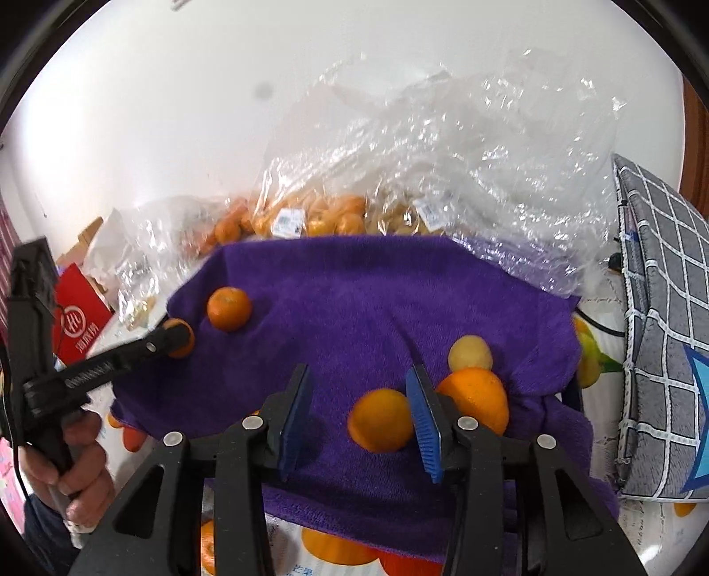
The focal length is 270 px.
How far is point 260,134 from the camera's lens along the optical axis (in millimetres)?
356

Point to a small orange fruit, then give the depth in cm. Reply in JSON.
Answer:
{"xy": [381, 420], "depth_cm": 12.0}

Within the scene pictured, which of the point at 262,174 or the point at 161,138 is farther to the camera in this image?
the point at 161,138

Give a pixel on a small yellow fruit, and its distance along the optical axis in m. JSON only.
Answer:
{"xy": [470, 352], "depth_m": 0.141}

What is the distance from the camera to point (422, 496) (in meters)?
0.11

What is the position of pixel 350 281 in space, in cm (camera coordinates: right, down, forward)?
(-0.8, -1.8, 24.2)

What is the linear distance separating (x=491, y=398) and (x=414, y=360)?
0.218 feet

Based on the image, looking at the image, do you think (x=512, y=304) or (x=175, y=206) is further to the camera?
(x=175, y=206)

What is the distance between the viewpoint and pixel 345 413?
15.5cm

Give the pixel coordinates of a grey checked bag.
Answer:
(665, 332)

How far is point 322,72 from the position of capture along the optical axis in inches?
10.71

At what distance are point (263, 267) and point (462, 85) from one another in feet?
0.89

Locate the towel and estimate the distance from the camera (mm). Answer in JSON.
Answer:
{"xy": [355, 301], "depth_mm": 222}

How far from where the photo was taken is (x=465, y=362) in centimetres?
14.1

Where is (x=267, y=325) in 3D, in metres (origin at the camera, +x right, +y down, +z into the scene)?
(-0.079, 0.020, 0.223)

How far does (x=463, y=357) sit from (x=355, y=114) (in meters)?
0.30

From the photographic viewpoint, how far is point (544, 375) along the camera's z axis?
0.403 ft

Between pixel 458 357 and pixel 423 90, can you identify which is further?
pixel 423 90

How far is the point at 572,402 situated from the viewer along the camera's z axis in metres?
0.10

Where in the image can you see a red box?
(82, 321)

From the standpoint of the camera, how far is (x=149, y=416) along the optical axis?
0.458 feet

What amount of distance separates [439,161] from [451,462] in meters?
0.24
